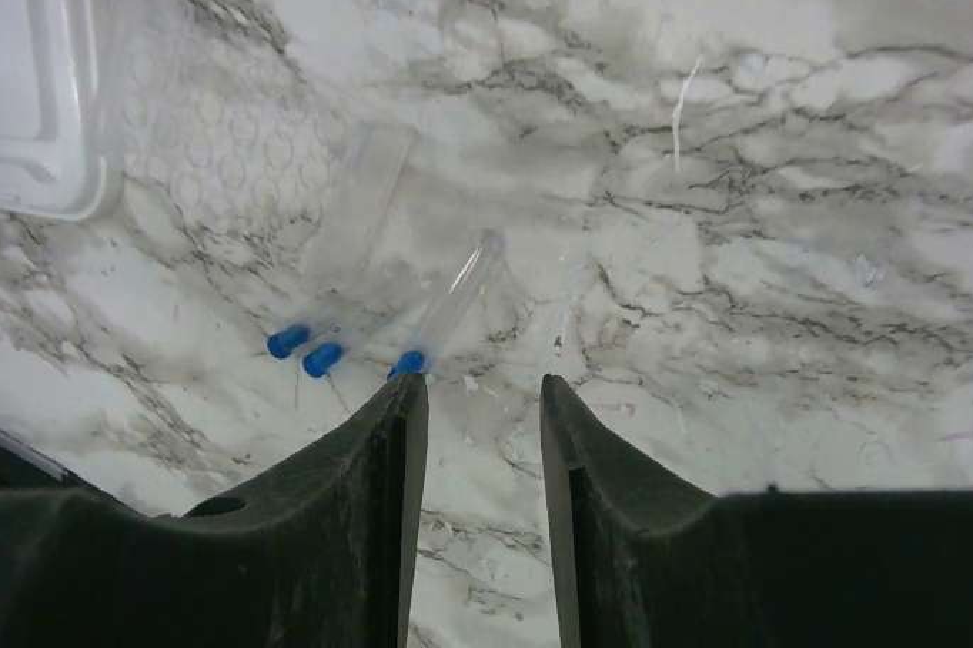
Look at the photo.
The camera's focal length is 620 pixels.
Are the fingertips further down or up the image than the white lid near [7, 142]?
down
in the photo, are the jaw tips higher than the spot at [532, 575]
yes
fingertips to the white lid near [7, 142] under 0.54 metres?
yes
